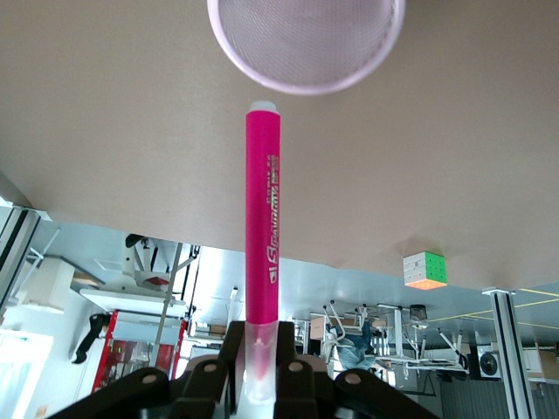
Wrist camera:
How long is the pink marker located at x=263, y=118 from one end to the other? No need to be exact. Around 13 cm.
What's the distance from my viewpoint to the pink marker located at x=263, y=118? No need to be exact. Around 14 cm.
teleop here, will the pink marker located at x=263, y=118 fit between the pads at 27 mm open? Yes.
